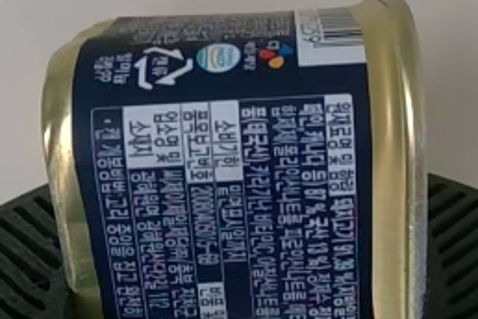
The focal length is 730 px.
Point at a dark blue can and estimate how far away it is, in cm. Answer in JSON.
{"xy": [234, 306], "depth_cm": 9.5}
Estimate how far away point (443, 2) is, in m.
0.173
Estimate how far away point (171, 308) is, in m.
0.094
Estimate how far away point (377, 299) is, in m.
0.095
